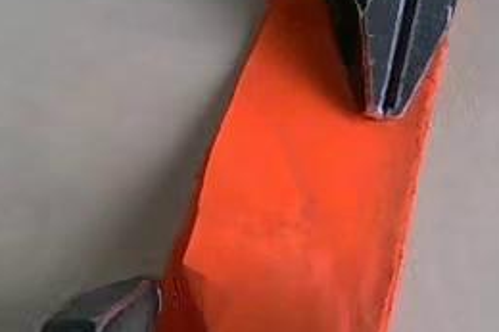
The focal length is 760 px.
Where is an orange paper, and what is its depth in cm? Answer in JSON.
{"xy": [281, 281], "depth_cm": 11.5}
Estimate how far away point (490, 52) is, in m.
0.165
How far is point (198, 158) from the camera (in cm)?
12.9
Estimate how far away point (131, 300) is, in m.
0.100
